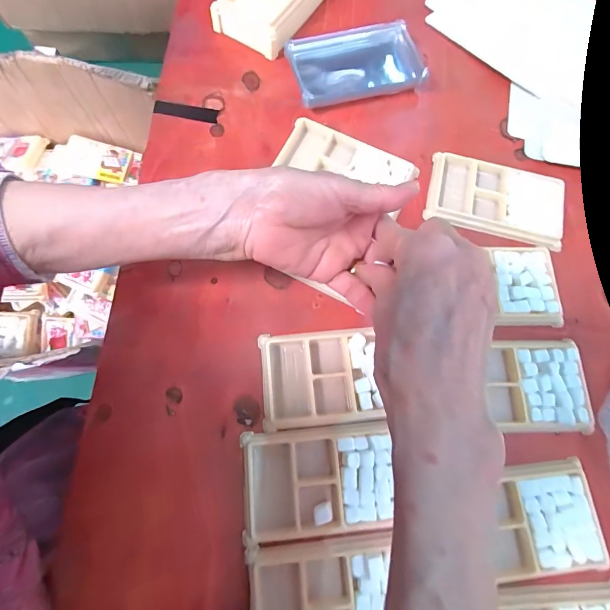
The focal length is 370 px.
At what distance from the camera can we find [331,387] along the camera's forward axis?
1.020 ft

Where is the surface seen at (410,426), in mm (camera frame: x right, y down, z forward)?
(45, 51, 155)

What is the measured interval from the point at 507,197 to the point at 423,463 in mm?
317

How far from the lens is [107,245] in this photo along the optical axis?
236 mm

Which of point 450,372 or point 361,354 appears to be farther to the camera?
point 361,354

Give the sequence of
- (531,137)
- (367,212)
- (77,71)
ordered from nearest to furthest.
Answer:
(367,212) → (531,137) → (77,71)

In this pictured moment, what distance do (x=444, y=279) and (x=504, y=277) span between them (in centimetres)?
21.1

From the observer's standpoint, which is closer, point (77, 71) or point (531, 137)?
point (531, 137)

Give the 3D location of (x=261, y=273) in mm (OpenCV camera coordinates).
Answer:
(-41, -29, 339)

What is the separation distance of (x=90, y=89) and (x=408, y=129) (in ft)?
1.439

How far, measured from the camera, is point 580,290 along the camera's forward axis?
1.167ft

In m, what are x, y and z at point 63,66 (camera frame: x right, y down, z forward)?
(-0.318, -0.315, 0.481)

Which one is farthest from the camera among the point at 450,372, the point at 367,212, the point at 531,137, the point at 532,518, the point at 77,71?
the point at 77,71

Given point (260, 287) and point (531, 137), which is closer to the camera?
point (260, 287)

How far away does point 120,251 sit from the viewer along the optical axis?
0.237 m

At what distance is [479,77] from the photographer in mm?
425

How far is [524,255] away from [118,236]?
1.139ft

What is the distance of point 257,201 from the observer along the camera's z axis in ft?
0.684

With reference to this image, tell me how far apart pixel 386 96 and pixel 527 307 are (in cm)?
27.2

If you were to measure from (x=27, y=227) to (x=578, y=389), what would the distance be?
1.433ft

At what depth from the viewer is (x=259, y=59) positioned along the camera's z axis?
41.7cm

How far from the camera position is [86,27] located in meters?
1.137

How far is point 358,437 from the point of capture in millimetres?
294
